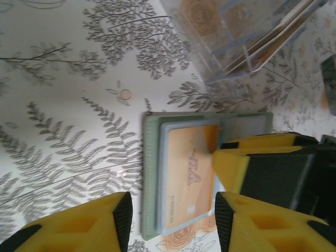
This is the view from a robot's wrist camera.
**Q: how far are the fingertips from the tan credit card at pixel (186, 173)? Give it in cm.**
8.2 centimetres

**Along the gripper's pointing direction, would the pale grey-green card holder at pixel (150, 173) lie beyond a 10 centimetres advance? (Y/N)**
N

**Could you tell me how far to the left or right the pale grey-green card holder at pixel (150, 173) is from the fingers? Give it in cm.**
Left by 1.7 centimetres

